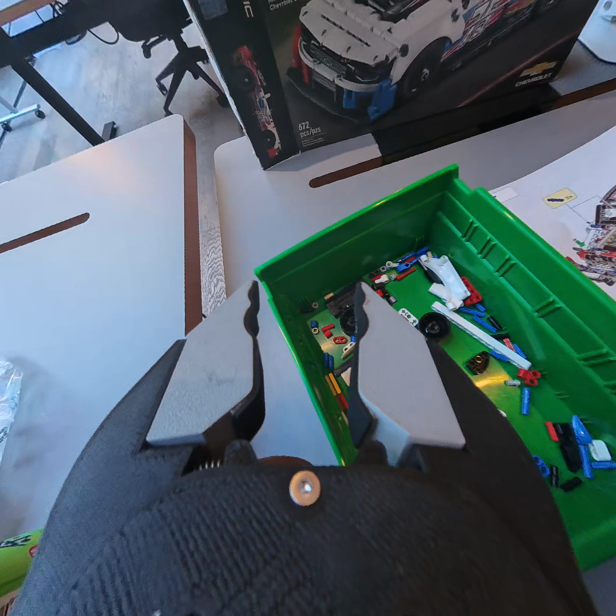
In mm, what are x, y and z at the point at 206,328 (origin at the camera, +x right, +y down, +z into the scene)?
(-38, 8, 97)

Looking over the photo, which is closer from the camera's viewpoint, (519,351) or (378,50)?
(519,351)

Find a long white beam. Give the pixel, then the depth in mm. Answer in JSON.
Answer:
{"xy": [480, 335], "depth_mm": 265}

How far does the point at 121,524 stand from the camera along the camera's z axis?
1.79 inches

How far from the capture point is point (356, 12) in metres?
0.289

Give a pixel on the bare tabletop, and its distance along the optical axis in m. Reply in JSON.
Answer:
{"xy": [100, 266], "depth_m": 0.329}

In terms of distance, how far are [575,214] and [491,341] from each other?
0.600 feet

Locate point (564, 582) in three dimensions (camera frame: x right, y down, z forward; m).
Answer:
(0.042, 0.045, 0.042)

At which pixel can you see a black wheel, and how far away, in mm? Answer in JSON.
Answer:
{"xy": [433, 326], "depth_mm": 273}

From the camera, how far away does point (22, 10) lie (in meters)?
0.958

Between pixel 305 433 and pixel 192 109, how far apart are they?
7.409ft

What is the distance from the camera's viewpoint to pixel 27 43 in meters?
1.117

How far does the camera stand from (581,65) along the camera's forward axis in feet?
1.241

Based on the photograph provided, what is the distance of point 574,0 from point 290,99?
0.346m

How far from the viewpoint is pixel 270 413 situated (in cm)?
28.5

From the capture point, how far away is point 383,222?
0.259 m

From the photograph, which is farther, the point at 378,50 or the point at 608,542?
the point at 378,50

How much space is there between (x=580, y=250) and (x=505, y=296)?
0.387 feet

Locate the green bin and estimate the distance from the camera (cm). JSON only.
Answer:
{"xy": [350, 233], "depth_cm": 25.3}

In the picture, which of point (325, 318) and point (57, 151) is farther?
point (57, 151)

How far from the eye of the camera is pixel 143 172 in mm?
383
